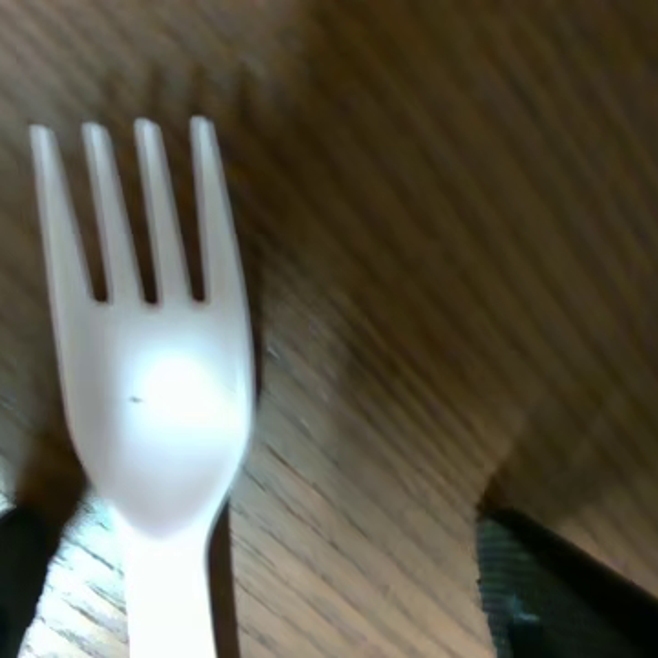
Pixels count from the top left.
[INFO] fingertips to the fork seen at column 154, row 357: 3.6 cm.
